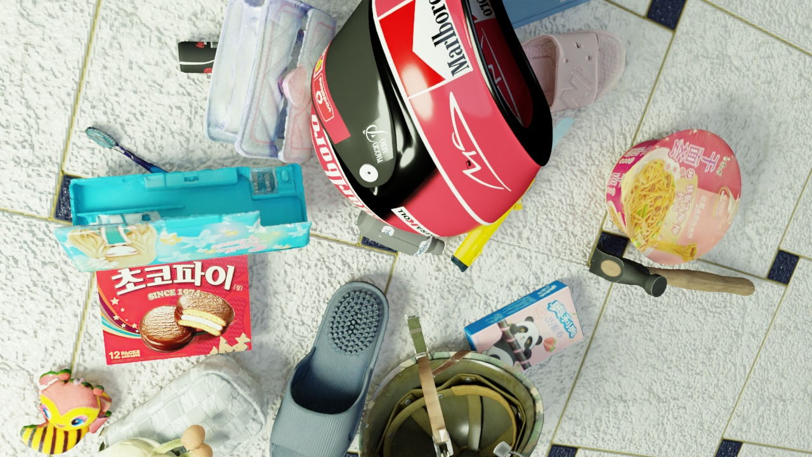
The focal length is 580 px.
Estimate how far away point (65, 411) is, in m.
0.619
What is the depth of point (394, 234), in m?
0.679
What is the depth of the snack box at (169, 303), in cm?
64.9
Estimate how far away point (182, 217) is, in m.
0.519
